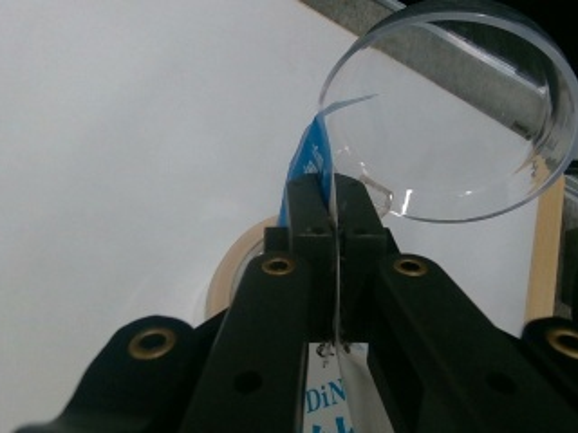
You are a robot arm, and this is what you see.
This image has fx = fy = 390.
> Checking: how far is point x=82, y=62 from my camera right now in cm?
25.9cm.
> need distance point x=519, y=314 to point x=18, y=163
(Unit: cm)
35.6cm.
> Estimate the distance between the camera and point x=519, y=314. (Unit: cm)
29.7cm.
> I want to know how far point x=353, y=305 is from the camera. (Unit: cm)
8.7cm.
> Camera-to-point x=114, y=309 range in cm?
21.5cm.
